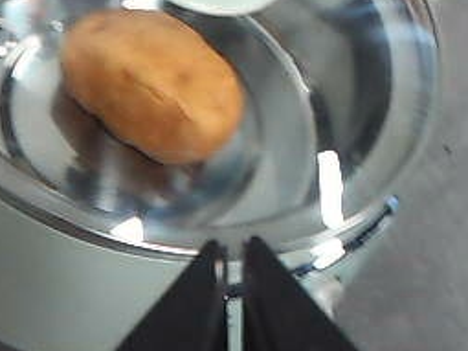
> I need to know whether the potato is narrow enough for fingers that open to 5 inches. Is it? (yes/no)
yes
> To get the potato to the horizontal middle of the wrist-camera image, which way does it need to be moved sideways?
right
